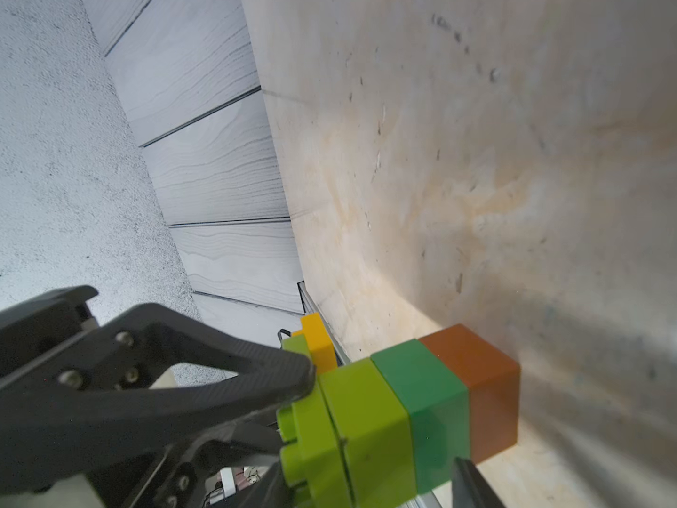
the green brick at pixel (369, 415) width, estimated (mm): 18
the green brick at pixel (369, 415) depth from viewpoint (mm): 85
